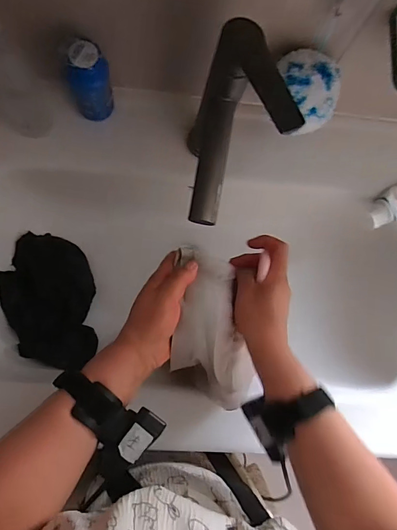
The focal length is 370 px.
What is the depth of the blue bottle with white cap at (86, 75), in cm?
46.7
